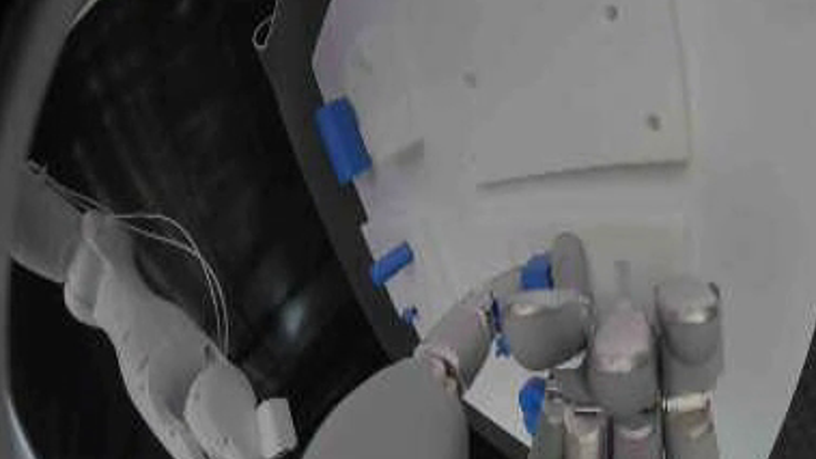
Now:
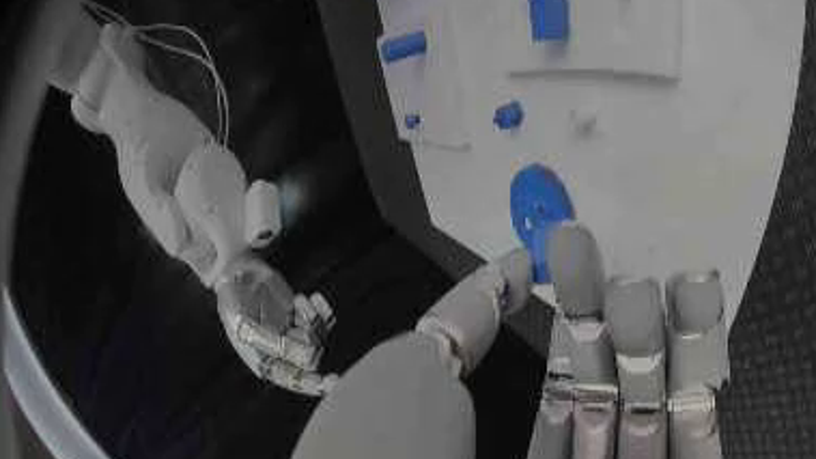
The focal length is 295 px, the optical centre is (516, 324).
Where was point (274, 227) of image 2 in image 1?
[289, 441]
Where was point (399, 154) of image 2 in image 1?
[400, 327]
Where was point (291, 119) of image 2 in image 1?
[286, 264]
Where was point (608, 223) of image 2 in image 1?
hidden
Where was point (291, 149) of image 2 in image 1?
[290, 292]
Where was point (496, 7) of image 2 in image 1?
[483, 244]
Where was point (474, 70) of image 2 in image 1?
[468, 290]
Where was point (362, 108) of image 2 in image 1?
[355, 268]
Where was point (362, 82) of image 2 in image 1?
[352, 248]
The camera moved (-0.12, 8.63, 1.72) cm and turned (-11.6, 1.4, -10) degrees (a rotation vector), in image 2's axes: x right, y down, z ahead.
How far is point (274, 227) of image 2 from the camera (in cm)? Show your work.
In image 1: (289, 441)
Lens distortion: too large to triangulate
Estimated depth ≈ 23.0 cm
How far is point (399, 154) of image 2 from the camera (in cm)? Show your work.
In image 1: (400, 327)
Lens distortion: too large to triangulate
Estimated depth ≈ 41.0 cm
